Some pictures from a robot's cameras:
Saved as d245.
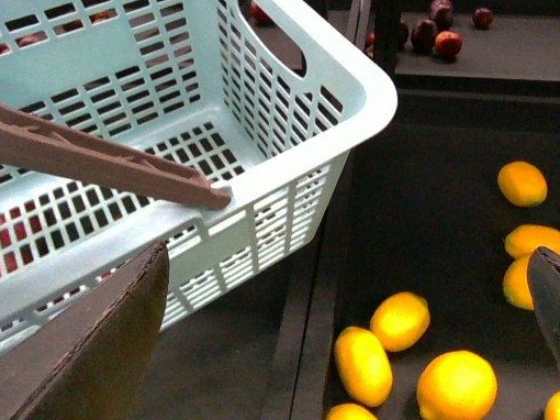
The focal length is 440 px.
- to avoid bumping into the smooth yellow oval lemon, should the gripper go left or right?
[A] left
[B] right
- A
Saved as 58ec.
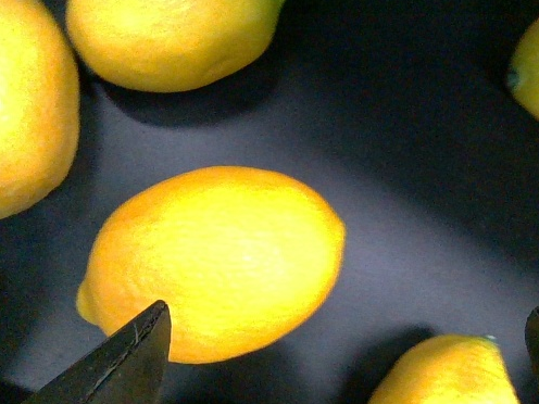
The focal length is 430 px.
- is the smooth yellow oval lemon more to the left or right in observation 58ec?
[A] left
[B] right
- A
